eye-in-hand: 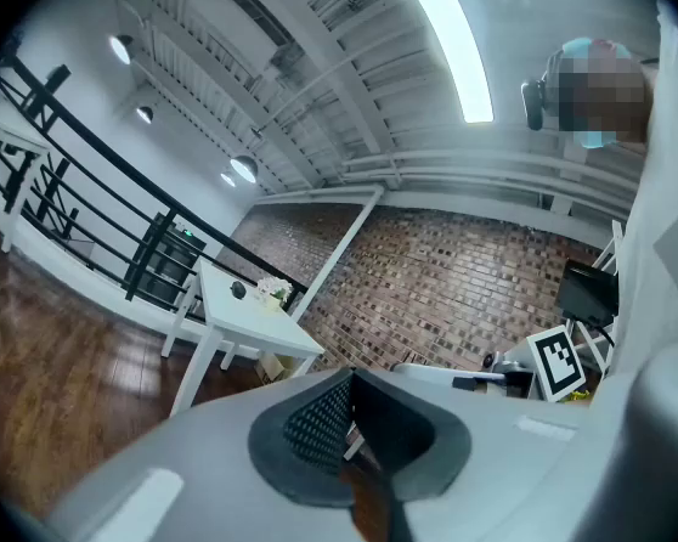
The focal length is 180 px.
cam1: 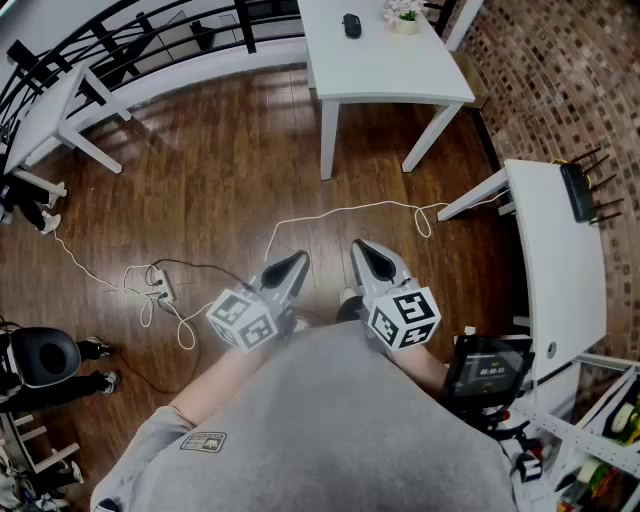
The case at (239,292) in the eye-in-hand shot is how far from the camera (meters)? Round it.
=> 0.9 m
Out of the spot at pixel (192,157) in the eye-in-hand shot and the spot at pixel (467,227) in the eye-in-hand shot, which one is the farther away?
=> The spot at pixel (192,157) in the eye-in-hand shot
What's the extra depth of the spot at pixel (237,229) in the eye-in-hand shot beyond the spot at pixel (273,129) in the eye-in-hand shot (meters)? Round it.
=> 3.1 m
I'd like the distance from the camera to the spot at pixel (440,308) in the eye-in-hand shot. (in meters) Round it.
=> 1.3 m
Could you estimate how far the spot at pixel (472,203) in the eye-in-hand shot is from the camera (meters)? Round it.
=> 1.5 m
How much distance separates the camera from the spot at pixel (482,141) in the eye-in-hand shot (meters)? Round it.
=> 1.3 m
